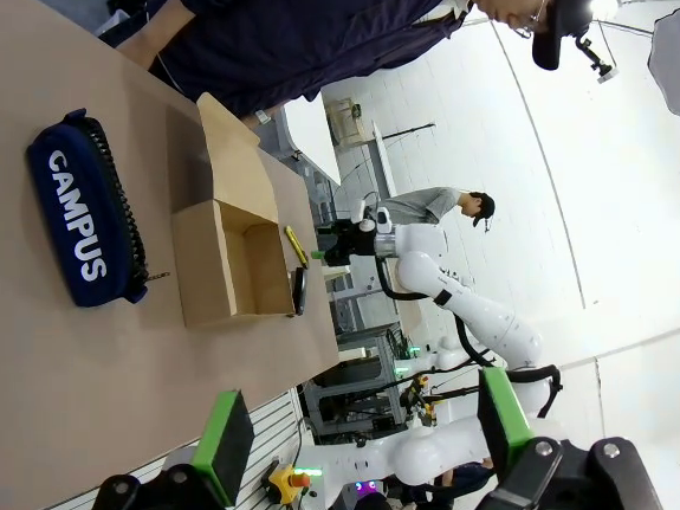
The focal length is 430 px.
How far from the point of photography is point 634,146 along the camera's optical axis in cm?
358.5

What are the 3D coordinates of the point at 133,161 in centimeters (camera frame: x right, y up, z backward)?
(-30.7, 13.9, -57.8)

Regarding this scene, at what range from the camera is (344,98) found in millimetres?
4684

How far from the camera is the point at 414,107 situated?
4.451m

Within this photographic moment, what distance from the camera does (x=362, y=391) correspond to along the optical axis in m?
2.629

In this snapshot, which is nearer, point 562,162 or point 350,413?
point 350,413

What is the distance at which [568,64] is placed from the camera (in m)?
3.882

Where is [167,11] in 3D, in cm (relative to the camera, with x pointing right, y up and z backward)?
(-32.2, 45.1, -66.2)

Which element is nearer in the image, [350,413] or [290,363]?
[290,363]

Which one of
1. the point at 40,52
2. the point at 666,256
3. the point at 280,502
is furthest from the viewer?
the point at 666,256

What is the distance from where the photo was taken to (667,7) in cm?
325.7

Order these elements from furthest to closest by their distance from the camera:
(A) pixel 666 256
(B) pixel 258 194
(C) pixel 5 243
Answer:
(A) pixel 666 256
(B) pixel 258 194
(C) pixel 5 243

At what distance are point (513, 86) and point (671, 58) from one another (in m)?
2.871

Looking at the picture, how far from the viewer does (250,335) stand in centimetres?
80.3

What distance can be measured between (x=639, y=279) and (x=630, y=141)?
1.425 meters

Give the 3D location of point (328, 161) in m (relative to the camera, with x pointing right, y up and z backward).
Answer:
(-0.049, 0.375, -1.698)

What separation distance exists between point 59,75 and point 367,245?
0.814 m

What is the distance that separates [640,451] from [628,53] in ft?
13.866

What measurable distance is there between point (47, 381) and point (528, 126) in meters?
4.541

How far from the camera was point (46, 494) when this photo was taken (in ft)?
0.996

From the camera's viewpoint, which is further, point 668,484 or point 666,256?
point 666,256

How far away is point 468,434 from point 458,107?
3997 mm

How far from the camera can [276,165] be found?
1.147 metres
